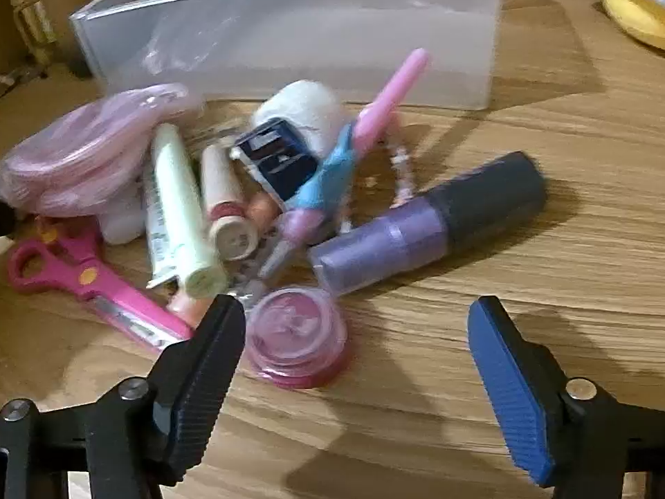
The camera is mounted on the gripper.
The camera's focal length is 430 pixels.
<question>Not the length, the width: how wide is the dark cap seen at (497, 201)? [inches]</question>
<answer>1.0 inches</answer>
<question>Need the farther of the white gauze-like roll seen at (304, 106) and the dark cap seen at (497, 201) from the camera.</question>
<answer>the white gauze-like roll</answer>
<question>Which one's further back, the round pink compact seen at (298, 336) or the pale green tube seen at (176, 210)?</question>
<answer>the pale green tube</answer>
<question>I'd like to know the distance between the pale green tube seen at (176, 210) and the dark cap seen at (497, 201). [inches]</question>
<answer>4.5 inches</answer>
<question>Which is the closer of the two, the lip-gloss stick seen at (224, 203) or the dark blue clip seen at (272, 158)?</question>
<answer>the lip-gloss stick</answer>
